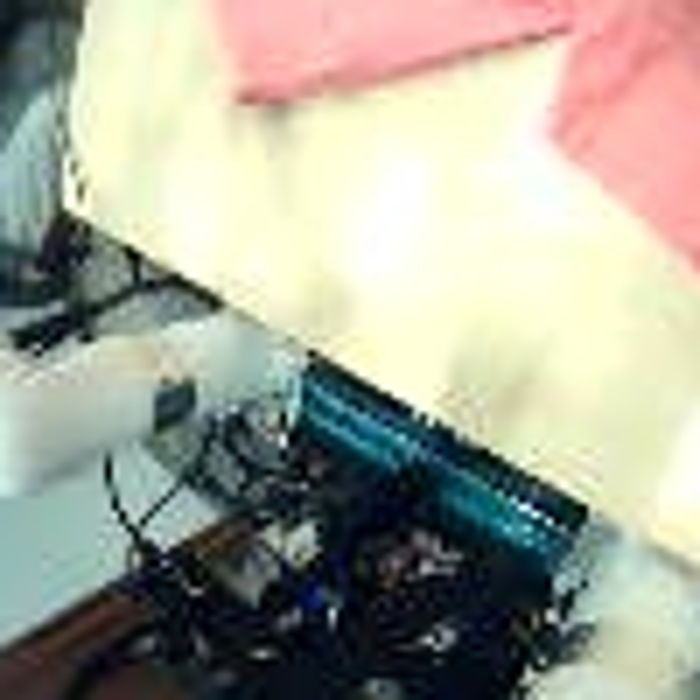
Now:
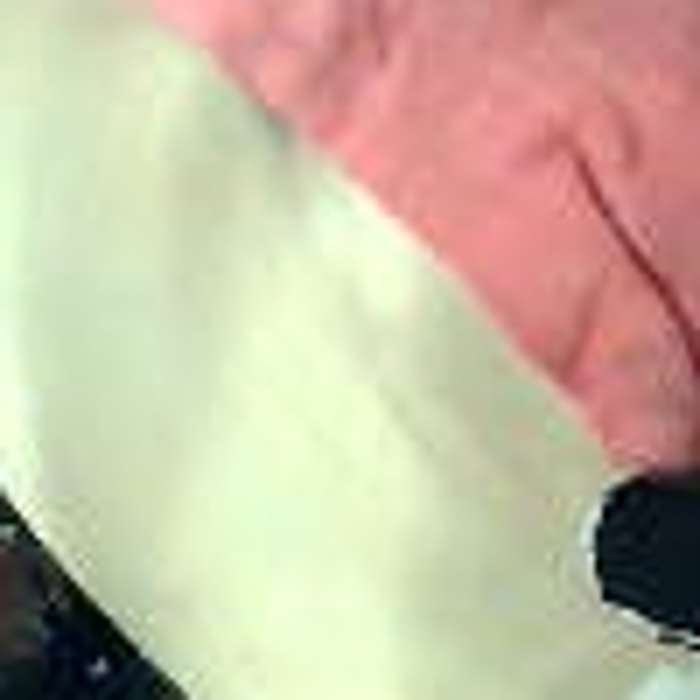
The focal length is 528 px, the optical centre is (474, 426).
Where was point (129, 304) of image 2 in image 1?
[516, 275]
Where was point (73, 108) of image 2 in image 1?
[488, 220]
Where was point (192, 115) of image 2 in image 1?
[542, 223]
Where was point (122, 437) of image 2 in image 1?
[505, 322]
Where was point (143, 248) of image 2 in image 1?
[524, 258]
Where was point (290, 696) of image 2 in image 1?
[567, 408]
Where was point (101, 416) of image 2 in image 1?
[494, 317]
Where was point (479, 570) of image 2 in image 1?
[629, 318]
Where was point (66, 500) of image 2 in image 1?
[456, 367]
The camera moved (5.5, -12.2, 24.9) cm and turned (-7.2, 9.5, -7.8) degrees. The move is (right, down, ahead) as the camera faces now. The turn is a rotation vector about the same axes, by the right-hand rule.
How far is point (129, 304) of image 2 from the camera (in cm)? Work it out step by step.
Match in image 1: (516, 275)
Lens distortion: too large to triangulate
Depth ≈ 9.0 cm
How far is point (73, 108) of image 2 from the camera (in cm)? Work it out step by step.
Match in image 1: (488, 220)
Lens distortion: too large to triangulate
Depth ≈ 7.8 cm
